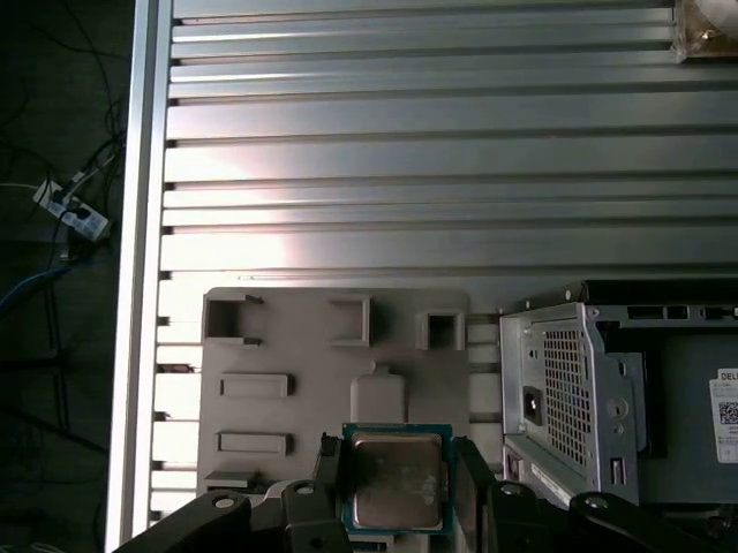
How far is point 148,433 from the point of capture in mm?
378

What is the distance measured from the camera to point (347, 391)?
0.37m

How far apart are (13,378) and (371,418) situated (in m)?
1.41

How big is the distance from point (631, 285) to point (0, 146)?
168.7 cm

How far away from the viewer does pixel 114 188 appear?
4.255 feet

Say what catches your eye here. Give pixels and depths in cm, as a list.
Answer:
- grey parts tray [290,347]: 37.4 cm

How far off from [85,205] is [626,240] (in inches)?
53.63

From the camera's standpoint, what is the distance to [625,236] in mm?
379

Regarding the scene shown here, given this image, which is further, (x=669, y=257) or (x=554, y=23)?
(x=554, y=23)

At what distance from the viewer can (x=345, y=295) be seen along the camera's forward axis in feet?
1.12

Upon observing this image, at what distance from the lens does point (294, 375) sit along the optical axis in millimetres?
371

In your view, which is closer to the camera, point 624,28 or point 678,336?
point 678,336

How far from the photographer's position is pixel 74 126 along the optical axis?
1.32 m

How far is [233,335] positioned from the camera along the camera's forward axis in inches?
14.85

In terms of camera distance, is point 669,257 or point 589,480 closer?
point 589,480

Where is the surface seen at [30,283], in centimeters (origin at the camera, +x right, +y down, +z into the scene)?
(-84.2, 0.3, 112.0)

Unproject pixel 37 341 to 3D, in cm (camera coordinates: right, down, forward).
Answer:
(-90.8, 16.1, 123.4)

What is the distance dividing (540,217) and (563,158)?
56 millimetres
